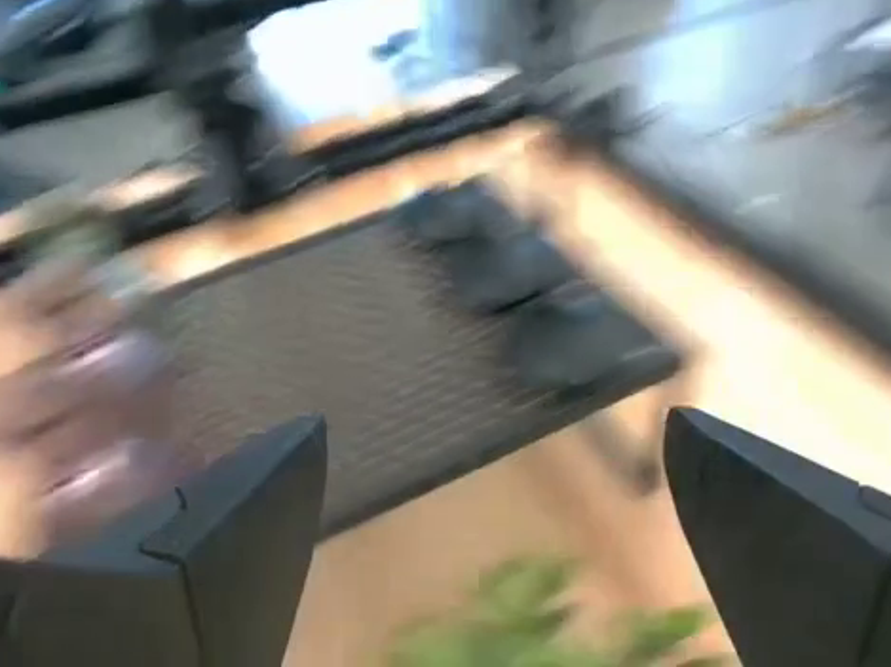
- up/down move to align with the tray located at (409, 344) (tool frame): Down by 0.070 m
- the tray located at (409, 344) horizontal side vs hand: Left
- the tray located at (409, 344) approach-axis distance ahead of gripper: 0.215 m
